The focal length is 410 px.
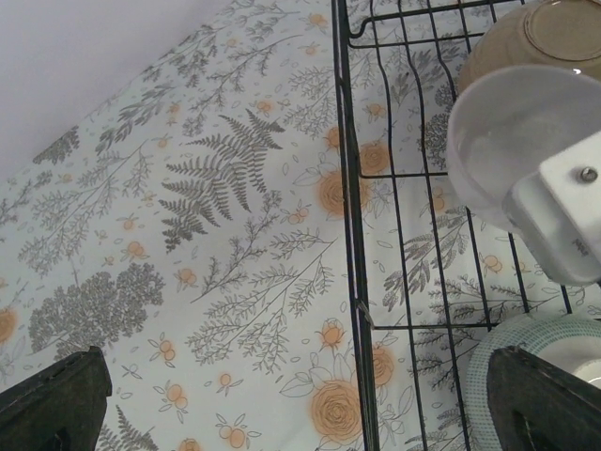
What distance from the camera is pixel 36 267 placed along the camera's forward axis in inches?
14.73

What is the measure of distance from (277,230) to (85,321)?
0.186m

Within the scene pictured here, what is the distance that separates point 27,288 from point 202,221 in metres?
0.177

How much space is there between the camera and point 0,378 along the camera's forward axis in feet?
1.119

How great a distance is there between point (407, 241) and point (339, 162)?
9.2 cm

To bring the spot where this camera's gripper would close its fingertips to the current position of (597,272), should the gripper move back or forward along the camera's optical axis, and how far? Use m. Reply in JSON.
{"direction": "forward", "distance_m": 0.037}

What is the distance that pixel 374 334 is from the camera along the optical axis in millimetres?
309

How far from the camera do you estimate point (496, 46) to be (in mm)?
298

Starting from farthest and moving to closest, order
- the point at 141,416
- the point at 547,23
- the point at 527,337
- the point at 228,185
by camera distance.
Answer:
1. the point at 228,185
2. the point at 141,416
3. the point at 547,23
4. the point at 527,337

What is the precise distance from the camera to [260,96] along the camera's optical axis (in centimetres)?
40.2

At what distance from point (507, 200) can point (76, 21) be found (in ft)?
1.275

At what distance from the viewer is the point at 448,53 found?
387mm

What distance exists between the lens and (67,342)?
343mm

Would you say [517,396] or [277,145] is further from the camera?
[277,145]

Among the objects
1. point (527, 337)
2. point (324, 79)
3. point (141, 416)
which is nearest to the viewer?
point (527, 337)

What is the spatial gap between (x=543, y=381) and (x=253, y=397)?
0.265 m

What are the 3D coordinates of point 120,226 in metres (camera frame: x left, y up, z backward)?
(0.169, -0.001, -0.375)

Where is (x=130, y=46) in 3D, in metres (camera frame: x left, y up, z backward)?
(0.175, 0.185, -0.410)

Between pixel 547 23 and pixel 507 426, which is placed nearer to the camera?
pixel 507 426

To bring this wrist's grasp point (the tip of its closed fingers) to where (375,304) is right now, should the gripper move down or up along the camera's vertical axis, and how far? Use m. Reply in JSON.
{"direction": "down", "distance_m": 0.027}

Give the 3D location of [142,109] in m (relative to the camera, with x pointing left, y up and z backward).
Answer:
(0.167, 0.122, -0.421)

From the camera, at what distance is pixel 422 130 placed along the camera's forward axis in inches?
14.28

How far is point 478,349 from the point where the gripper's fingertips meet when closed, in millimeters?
212

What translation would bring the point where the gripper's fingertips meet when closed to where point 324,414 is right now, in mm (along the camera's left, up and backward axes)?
(-18, -103, -199)

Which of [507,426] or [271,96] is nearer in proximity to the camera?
[507,426]

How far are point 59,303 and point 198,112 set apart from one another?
0.223 m

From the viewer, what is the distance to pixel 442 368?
0.294 m
